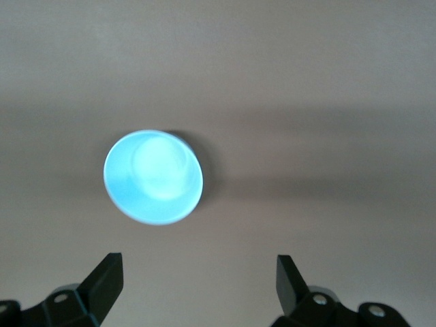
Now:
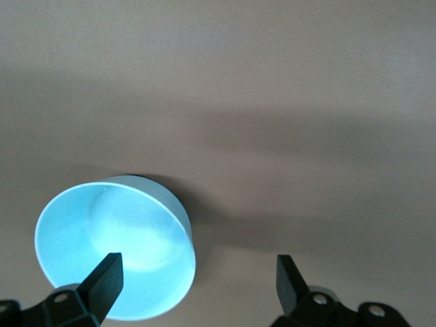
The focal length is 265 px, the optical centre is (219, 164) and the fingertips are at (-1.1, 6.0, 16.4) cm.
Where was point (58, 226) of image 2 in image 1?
[116, 165]
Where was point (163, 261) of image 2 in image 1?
[182, 191]
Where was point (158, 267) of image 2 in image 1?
[178, 195]
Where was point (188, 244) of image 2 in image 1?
[198, 175]
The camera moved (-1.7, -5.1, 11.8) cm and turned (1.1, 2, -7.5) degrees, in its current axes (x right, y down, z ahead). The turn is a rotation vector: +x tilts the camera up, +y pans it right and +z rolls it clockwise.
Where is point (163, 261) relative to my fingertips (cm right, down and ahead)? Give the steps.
In image 1: (182, 191)
Lens distortion: small
Corrected for the turn = (182, 191) rotated by (-1.1, -2, 7.5) degrees = (169, 191)
Parallax in y = 191 - 261 = -70 px
Pixels from centre = 191 - 164 = 27 px
Depth = (focal length * move down - pixels from centre * move ahead) / parallax = (265 * (-5.1) - 27 * 11.8) / (-70) = (-1351.5 - 318.6) / (-70) = -1670.1 / (-70) = 23.9 cm
Right of the camera ≈ -5.1 cm
Down from the camera ≈ 8.9 cm
Offset = (right, down, depth) - fingertips = (-5.1, 8.9, 23.9) - (-1.1, 6.0, 16.4) = (-4.0, 2.9, 7.5) cm
Is that point where the fingertips would close? no
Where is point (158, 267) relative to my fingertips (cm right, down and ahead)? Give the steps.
In image 1: (178, 195)
Lens distortion: small
Corrected for the turn = (178, 195) rotated by (-1.1, -2, 7.5) degrees = (164, 194)
Parallax in y = 194 - 267 = -73 px
Pixels from centre = 194 - 164 = 30 px
Depth = (focal length * move down - pixels from centre * move ahead) / parallax = (265 * (-5.1) - 30 * 11.8) / (-73) = (-1351.5 - 354) / (-73) = -1705.5 / (-73) = 23.4 cm
Right of the camera = (x - centre x) * depth / focal length = (158 - 219) * 23.4 / 265 = -5.4 cm
Down from the camera = (y - centre y) * depth / focal length = (267 - 164) * 23.4 / 265 = 9.1 cm
Offset = (right, down, depth) - fingertips = (-5.4, 9.1, 23.4) - (-1.1, 6.0, 16.4) = (-4.3, 3.1, 7.0) cm
Is that point where the fingertips would close? no
